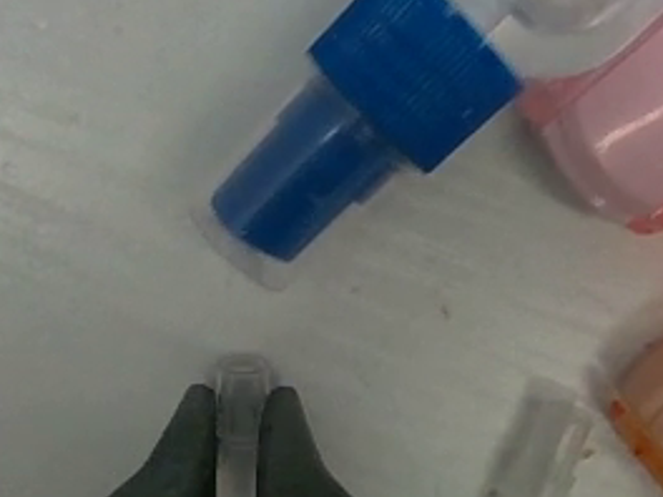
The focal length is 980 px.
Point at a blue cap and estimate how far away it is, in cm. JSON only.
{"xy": [410, 81], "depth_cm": 11.4}
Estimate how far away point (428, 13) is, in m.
0.112
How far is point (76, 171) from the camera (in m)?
0.141
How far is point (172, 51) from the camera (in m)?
0.137
